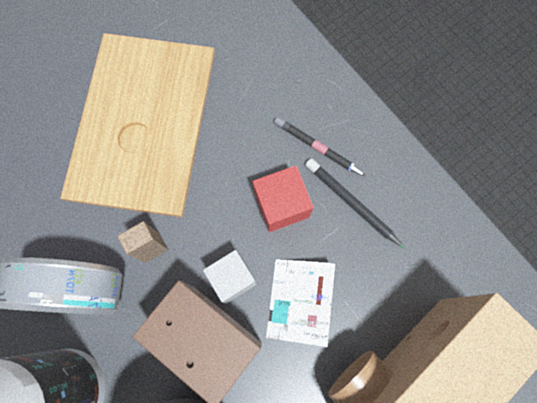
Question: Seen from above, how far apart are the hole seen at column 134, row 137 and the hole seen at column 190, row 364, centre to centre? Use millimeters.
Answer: 199

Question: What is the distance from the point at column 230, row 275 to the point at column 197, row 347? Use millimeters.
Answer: 62

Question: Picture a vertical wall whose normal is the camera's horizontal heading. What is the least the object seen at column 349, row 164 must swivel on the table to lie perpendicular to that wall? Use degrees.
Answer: 56

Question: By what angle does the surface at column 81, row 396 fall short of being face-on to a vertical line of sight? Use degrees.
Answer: 90

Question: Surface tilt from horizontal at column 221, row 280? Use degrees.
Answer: 0

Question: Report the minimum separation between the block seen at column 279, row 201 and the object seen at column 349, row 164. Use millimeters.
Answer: 33

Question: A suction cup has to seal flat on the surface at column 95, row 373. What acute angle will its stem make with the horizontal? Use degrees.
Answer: 0

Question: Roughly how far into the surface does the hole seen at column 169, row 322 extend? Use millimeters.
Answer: 6

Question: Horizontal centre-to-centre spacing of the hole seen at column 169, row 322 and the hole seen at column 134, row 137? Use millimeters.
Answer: 168

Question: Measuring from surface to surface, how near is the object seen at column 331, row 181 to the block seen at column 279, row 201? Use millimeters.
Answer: 15

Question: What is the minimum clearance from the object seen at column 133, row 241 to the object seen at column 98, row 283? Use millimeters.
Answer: 15

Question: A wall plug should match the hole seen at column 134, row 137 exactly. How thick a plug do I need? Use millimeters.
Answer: 30

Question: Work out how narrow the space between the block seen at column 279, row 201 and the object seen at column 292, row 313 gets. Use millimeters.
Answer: 24

